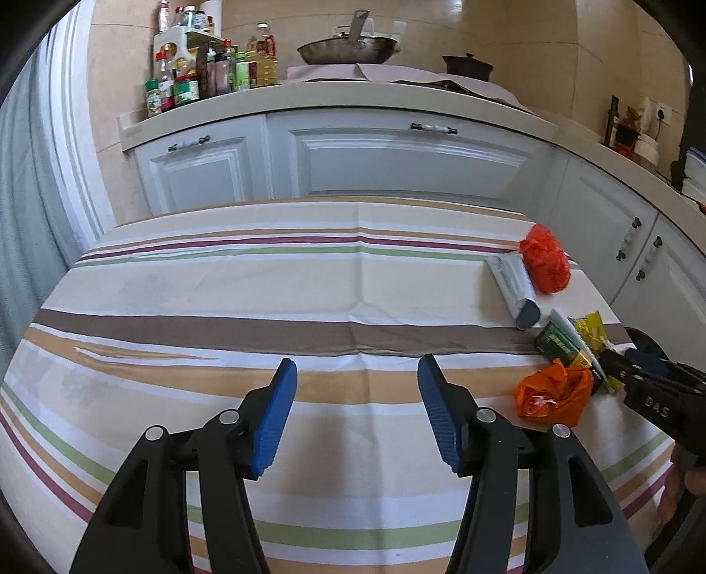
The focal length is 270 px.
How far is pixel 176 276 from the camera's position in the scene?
0.237 meters

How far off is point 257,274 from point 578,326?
0.303 meters

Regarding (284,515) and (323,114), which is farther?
(323,114)

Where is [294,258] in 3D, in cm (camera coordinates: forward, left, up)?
(25.9, 6.1, 3.7)

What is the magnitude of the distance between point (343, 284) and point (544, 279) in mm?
198

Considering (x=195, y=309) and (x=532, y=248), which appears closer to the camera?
(x=195, y=309)

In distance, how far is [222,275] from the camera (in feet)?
0.783

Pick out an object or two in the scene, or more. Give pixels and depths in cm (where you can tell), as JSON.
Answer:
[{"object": "green bottle", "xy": [558, 347], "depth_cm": 16.0}, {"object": "red bag", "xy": [545, 264], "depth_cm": 21.6}, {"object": "yellow wrapper", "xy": [591, 329]}, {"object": "orange bag", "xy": [552, 395], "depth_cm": 12.5}, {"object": "white tube", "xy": [512, 283], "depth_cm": 20.5}]

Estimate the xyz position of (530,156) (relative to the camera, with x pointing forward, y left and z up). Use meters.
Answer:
(0.591, -0.507, 0.408)

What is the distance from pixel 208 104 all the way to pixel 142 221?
0.327 metres

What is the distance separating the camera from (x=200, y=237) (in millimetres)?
293

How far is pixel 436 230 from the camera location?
31.2 cm

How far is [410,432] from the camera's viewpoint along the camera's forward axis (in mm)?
140

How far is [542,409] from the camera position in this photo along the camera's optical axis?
12.0 cm

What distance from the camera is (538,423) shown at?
135mm

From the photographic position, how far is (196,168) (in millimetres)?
542

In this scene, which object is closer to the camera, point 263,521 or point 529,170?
point 263,521

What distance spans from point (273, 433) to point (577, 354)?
0.679ft
